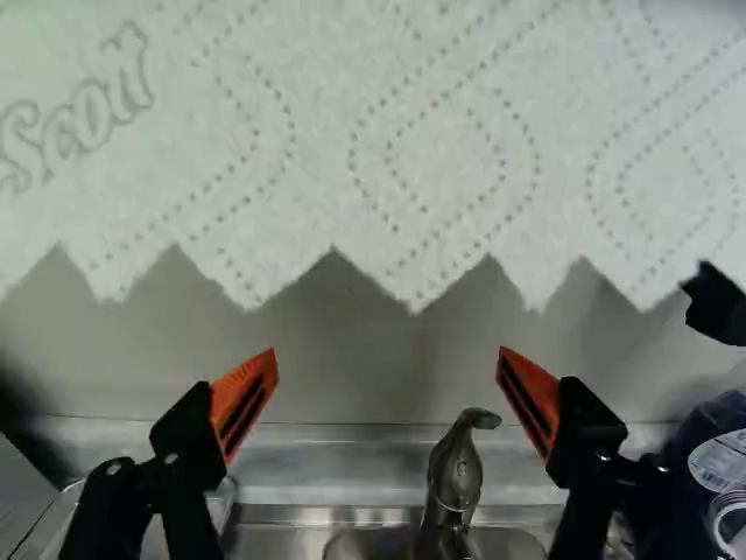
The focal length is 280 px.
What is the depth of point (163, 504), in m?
0.088
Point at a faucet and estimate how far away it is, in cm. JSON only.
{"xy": [455, 466], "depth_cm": 23.2}
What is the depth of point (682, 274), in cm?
5.0
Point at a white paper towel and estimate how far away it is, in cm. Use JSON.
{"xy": [417, 139], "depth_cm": 4.5}
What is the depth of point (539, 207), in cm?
4.6
